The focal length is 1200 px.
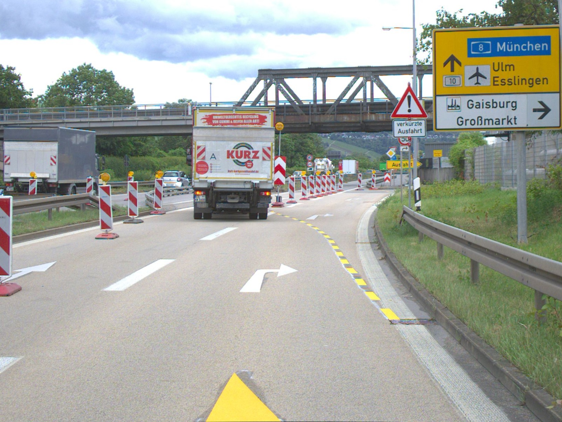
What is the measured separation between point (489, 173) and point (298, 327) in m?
58.0

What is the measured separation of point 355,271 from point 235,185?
1724 centimetres

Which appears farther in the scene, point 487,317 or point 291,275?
point 291,275

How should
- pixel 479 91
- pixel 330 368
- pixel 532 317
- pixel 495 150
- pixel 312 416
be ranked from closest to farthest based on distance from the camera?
pixel 312 416 < pixel 330 368 < pixel 532 317 < pixel 479 91 < pixel 495 150

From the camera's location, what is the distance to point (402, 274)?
19045 millimetres

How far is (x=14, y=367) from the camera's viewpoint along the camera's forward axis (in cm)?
992

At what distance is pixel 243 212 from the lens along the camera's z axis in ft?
125

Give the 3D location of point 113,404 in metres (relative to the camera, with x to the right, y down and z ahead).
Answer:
(-1.15, 1.32, 8.31)

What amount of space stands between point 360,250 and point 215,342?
1344cm

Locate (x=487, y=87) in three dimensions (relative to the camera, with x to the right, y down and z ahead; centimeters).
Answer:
(402, -239, 2342)

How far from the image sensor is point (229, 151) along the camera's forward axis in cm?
3657

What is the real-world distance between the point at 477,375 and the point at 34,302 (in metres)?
6.85

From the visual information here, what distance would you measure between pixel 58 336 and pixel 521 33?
14.2m

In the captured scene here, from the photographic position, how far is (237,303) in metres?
14.7

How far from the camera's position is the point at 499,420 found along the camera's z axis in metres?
7.89

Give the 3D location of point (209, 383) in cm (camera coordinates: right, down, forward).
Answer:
(-55, 130, 916)

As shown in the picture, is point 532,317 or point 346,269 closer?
point 532,317

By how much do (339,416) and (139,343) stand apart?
12.5 feet

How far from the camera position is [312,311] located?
45.9 feet

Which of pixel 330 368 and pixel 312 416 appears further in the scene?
pixel 330 368

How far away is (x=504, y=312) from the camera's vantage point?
38.8 feet

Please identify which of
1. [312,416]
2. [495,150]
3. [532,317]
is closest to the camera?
[312,416]

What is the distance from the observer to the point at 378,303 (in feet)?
48.9
